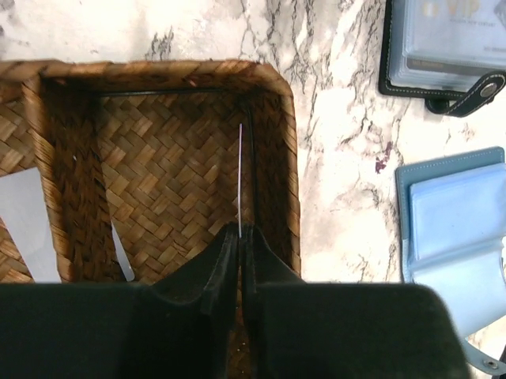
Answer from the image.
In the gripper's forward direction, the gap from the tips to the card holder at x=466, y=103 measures 10 centimetres.
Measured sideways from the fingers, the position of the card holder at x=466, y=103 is 15 centimetres to the right.
